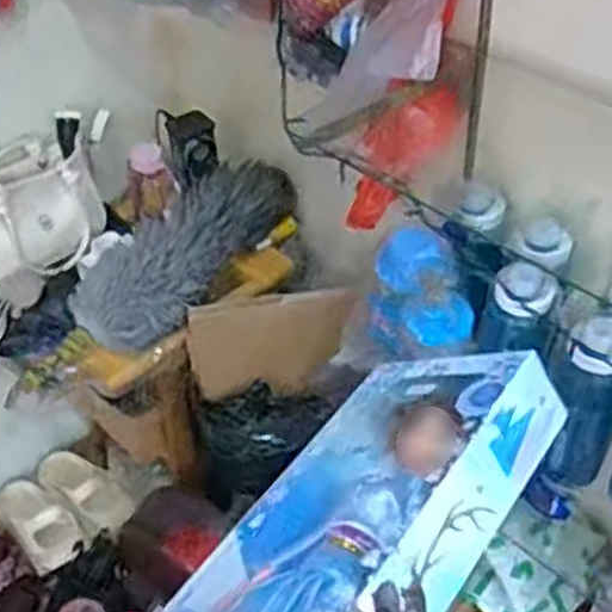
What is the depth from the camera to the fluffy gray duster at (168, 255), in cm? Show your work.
Opposite edges: (94, 339), (269, 163)
Actual size across the line of sight ≈ 37.0 cm
Size in the image = √((269 − 94)² + (339 − 163)²) = 248 px
Focal length ≈ 860 px
Distance from the camera = focal length × actual size ÷ size in the image = 860 × 37.0 ÷ 248 = 128.3 cm
